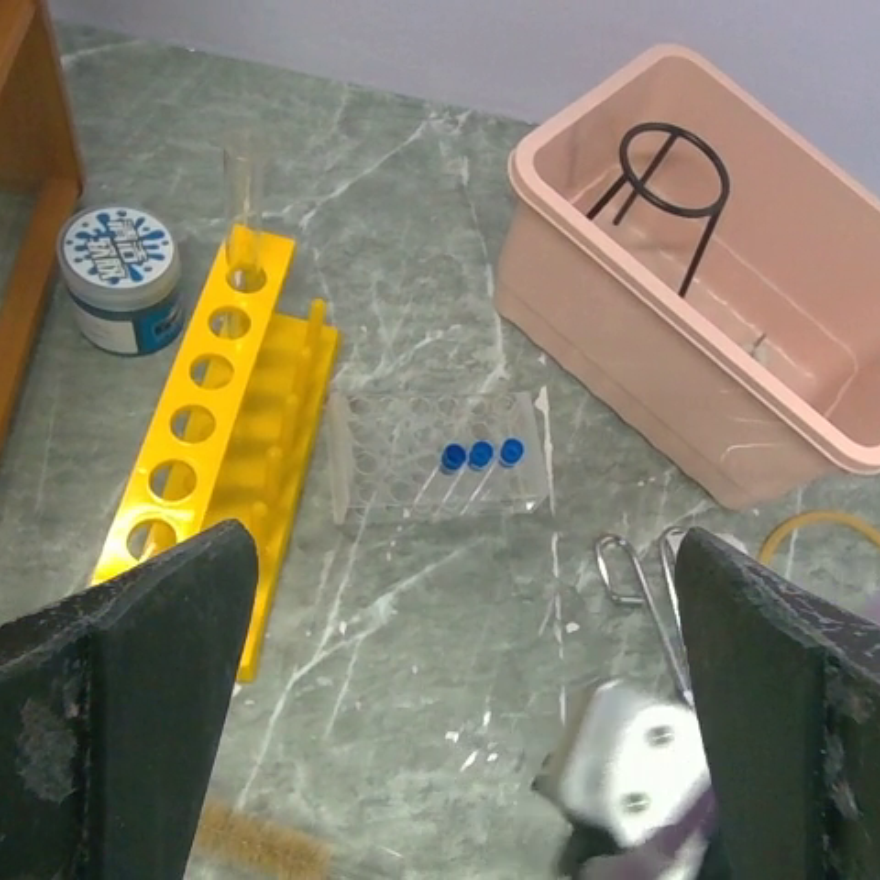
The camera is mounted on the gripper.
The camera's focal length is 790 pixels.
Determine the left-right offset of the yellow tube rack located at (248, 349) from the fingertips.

Looks like 13.0 cm to the left.

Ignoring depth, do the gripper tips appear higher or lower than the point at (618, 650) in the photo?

In the photo, the gripper tips appear higher than the point at (618, 650).

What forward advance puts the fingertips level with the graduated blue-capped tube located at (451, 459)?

Approximately 18.8 cm.

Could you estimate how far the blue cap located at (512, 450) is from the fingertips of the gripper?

Approximately 30.5 cm.

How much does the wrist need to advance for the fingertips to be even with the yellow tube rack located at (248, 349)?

Something like 22.6 cm.

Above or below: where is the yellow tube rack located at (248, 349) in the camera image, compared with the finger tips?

The yellow tube rack located at (248, 349) appears above the finger tips in the camera image.

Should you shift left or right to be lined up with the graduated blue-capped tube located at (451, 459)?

Hmm, left.

